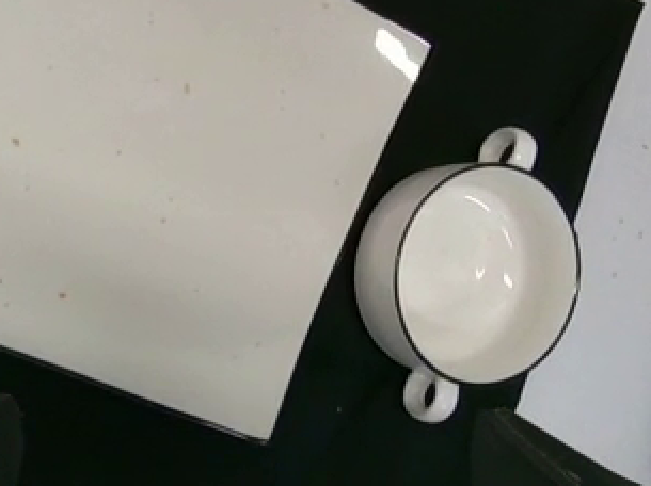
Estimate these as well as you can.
Would turning the camera right swing it away from or toward the white cup? Return JSON. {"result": "toward"}
If this photo were cut into a left photo and a right photo, which one, right or left, would the white cup mostly fit into? Return JSON. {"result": "right"}
